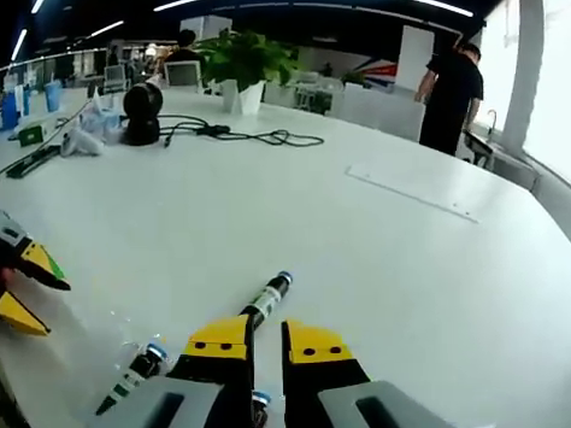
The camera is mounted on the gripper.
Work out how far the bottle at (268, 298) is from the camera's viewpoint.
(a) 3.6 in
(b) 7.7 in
b
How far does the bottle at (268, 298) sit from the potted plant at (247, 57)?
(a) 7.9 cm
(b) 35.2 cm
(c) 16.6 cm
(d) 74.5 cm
d
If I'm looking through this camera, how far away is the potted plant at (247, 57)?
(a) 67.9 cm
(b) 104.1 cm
a
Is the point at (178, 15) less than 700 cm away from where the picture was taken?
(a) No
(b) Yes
b
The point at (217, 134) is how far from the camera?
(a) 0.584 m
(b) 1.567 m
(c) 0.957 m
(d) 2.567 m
a
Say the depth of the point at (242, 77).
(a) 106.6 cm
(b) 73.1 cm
b
